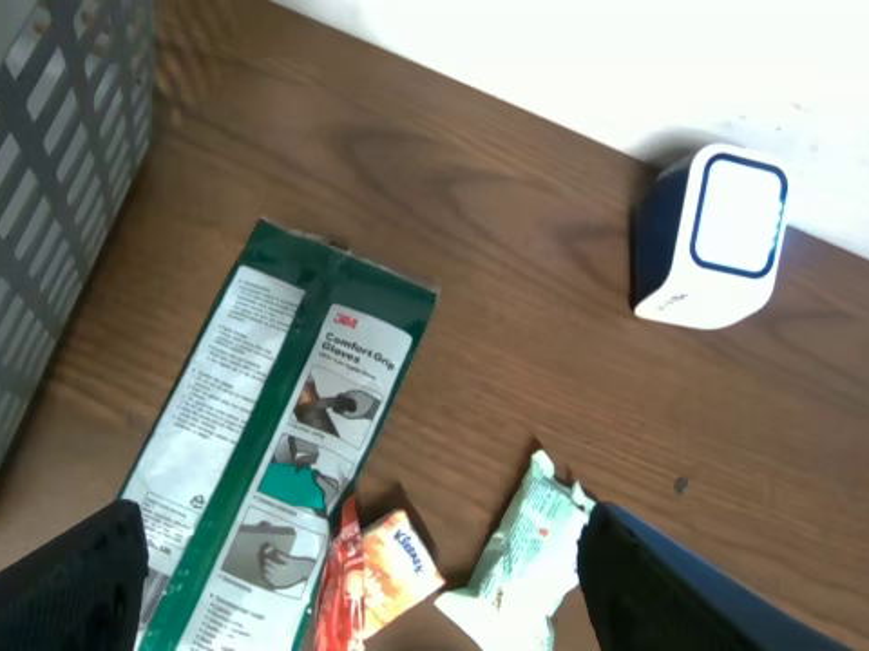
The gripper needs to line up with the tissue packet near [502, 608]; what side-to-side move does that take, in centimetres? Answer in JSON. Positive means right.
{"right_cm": 8.8}

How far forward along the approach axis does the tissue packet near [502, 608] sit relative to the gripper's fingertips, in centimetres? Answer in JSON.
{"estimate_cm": 17.7}

